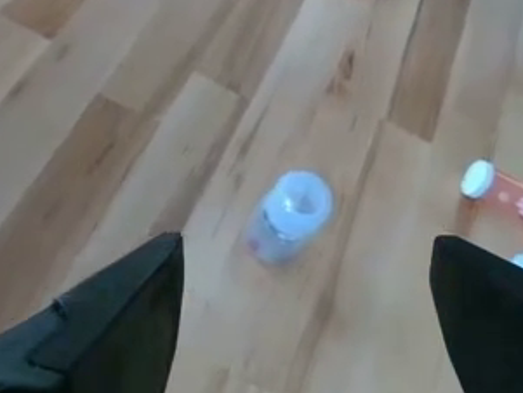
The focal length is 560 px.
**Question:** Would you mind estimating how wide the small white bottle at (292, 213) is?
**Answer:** Around 3.2 cm across.

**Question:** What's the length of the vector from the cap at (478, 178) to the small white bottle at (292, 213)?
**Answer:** Best guess: 17.3 cm.

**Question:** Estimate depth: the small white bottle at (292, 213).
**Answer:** 29.1 cm.

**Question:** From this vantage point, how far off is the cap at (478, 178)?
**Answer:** Close to 39.6 cm.

